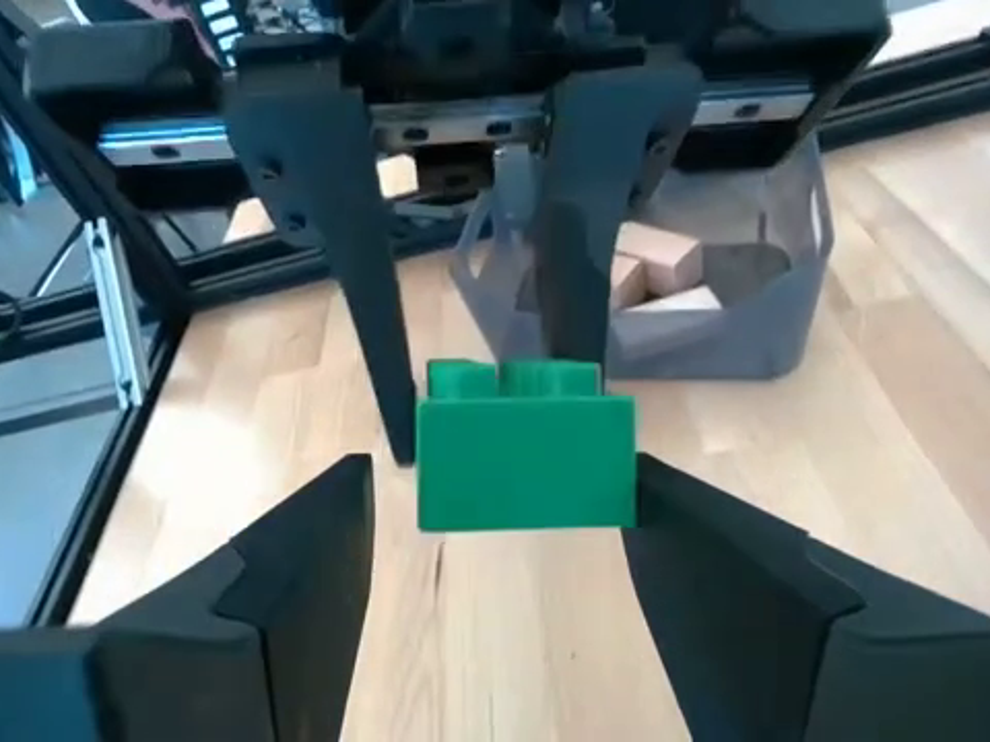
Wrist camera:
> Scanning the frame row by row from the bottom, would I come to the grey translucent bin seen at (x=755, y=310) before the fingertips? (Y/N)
N
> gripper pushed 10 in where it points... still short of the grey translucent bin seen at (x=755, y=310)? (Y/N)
N
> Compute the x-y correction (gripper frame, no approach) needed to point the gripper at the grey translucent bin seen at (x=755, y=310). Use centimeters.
14.4 right, 3.2 down
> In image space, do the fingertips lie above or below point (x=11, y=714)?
above
